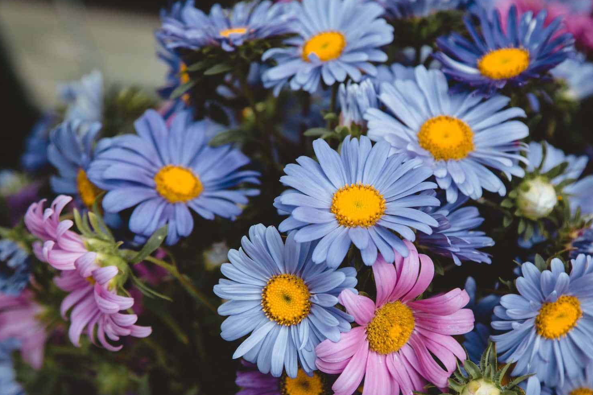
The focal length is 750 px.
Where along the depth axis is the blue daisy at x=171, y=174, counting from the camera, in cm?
28.5 centimetres.
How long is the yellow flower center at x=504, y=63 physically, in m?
0.020 metres.
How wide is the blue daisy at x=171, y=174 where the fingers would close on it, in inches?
2.5 inches.
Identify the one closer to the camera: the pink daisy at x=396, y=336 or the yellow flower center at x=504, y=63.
The pink daisy.
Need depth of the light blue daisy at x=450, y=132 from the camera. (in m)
0.273 metres.
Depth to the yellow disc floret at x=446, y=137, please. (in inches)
10.7 inches.
